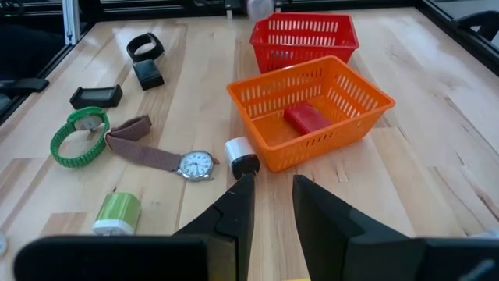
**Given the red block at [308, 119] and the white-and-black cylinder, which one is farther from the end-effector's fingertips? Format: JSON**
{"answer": "red block"}

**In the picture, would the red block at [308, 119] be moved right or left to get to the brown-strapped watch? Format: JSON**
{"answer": "left"}

